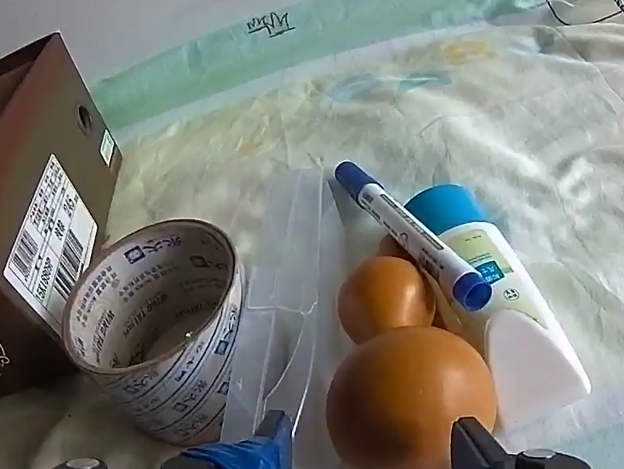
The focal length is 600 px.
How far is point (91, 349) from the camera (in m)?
0.239
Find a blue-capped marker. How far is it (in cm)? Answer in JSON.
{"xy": [440, 262], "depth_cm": 23.6}
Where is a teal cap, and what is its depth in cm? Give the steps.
Pixel: (440, 208)
Opposite edges: (413, 216), (476, 199)
Apparent size = √((476 − 413)² + (216 − 199)²) = 65 px
Actual size ≈ 3.2 cm
Depth = focal length × actual size ÷ apparent size = 600 × 3.2 ÷ 65 = 29.5 cm
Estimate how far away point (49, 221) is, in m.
0.282
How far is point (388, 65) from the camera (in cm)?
40.8
